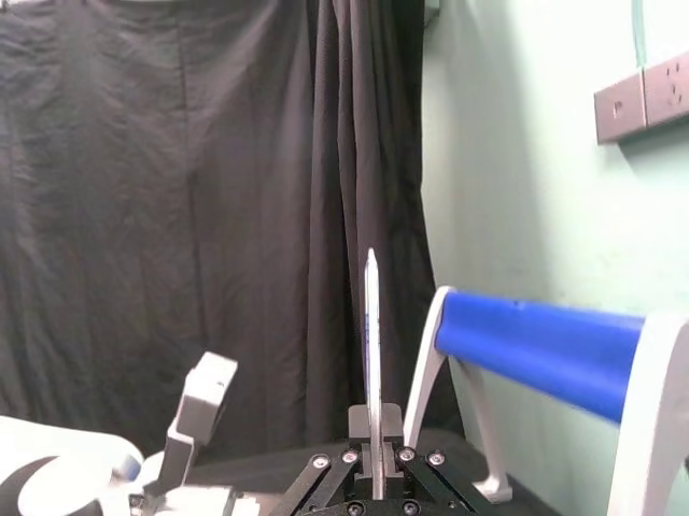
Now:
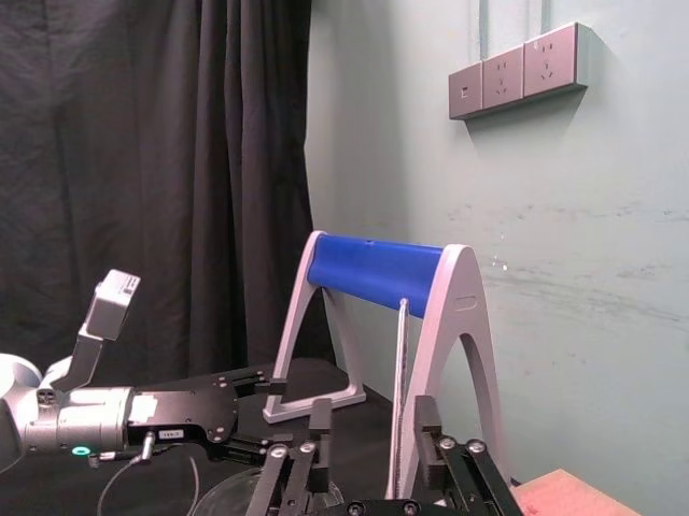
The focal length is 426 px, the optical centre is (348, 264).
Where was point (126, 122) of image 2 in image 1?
[248, 181]
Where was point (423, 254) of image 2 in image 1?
[609, 326]
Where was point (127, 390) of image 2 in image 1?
[227, 491]
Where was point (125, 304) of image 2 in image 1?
[217, 399]
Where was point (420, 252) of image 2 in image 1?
[603, 323]
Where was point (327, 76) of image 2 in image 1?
[443, 116]
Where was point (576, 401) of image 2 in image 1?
out of view
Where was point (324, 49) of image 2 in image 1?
[438, 90]
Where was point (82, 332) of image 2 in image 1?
[171, 432]
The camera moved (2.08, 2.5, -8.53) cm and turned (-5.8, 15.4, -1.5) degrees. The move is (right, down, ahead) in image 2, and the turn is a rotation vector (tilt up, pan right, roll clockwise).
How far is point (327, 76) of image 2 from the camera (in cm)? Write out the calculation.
Match in image 1: (443, 116)
Lens distortion: small
Corrected for the turn = (443, 116) rotated by (5.8, -15.4, 1.5) degrees = (333, 71)
Shift in x = 333 - 327 = 6 px, too small to triangulate
Estimated depth ≈ 133.4 cm
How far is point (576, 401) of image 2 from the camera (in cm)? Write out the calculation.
Match in image 1: out of view, so can't triangulate
Estimated depth ≈ 68.8 cm
